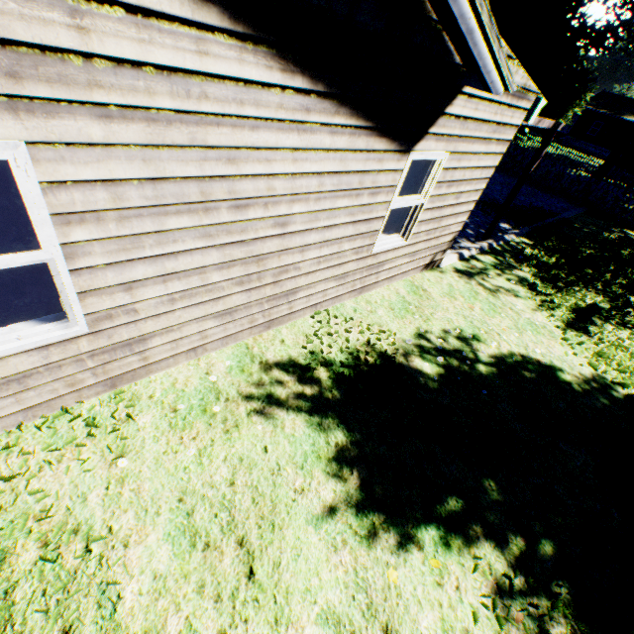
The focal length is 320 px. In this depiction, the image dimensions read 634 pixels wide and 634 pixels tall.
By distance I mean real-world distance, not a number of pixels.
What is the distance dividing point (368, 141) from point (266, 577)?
443 centimetres

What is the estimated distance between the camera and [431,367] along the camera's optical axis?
198 inches

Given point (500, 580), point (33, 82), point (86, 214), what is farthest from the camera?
point (500, 580)

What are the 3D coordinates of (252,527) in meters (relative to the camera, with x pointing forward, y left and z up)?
(2.90, 0.59, -1.93)

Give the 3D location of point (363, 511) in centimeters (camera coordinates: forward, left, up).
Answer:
(322, -47, -198)

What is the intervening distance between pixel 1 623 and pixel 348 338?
4.23 metres

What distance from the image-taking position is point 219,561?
268cm

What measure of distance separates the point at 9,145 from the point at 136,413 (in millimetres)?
2592

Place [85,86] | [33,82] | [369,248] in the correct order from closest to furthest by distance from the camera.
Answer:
[33,82] → [85,86] → [369,248]

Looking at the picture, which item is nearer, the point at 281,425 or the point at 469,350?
the point at 281,425

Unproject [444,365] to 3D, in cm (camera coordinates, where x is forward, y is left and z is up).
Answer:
(512, -206, -78)

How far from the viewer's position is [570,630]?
2881 millimetres

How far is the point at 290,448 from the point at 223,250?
7.47 ft

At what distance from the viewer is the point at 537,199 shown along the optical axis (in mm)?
15469

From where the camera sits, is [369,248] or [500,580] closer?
[500,580]

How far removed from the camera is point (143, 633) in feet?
7.48

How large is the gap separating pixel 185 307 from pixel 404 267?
4536 millimetres

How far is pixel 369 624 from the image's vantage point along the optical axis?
8.52 feet

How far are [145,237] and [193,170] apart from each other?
2.27 feet

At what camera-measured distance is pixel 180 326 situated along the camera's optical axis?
141 inches

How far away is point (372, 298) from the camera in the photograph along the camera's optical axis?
6.04 metres

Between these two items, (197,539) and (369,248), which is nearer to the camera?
(197,539)

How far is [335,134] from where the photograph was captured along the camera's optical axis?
10.7 feet
